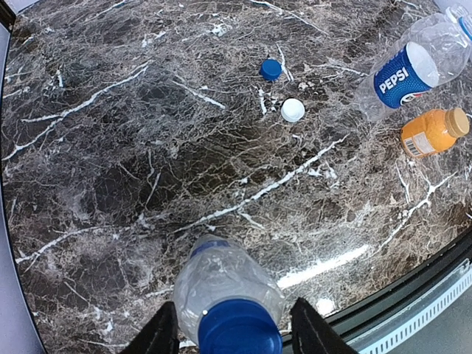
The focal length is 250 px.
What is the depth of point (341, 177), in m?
0.332
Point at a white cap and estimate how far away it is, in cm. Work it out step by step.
Location: (292, 110)
Endpoints: (284, 101), (300, 118)
Apparent span = sqrt((300 - 284)^2 + (118 - 101)^2) = 23 px
True span: about 3.1 cm
Depth = focal length * true span / apparent span = 250 * 3.1 / 23 = 33.7 cm
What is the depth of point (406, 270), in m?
0.320
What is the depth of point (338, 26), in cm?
37.8
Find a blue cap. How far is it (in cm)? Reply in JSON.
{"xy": [271, 69], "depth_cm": 33.6}
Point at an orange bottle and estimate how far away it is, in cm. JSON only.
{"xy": [433, 132], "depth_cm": 27.4}
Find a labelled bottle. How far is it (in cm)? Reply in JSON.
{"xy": [230, 302], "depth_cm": 9.1}
